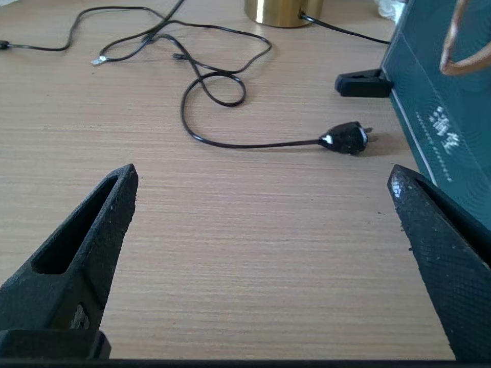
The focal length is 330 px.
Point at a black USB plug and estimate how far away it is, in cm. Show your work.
Location: (344, 139)
Edge pixels: (329, 131), (367, 143)
Span in pixels = √((367 − 329)² + (143 − 131)²) = 40 px
Actual span ≈ 4.2 cm
Distance from the camera = focal length × actual span ÷ span in pixels = 330 × 4.2 ÷ 40 = 34.6 cm
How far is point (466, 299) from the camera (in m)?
0.077
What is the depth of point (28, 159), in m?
0.331
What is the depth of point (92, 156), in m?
0.336
